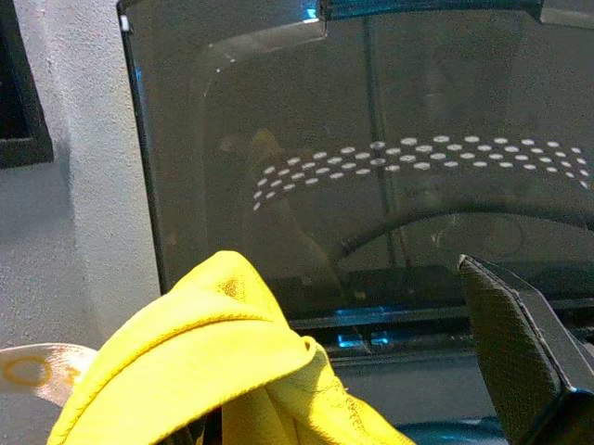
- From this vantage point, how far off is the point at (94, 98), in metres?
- Approximately 0.380 metres
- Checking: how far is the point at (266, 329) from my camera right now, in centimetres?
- Approximately 8.7 centimetres
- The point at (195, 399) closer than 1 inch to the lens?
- No
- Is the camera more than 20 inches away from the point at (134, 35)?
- No
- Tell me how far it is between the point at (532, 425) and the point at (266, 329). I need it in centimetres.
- Approximately 5.6 centimetres
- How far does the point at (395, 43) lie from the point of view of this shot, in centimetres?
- Approximately 28.8 centimetres
